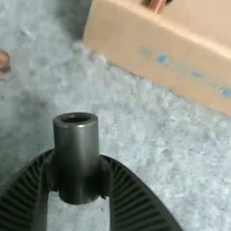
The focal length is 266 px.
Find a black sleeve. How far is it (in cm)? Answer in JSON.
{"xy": [75, 135], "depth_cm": 10.8}
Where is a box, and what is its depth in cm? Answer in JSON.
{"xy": [180, 61], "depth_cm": 14.6}
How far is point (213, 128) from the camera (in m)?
0.17
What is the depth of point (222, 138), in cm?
17.3
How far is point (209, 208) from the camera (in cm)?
15.7
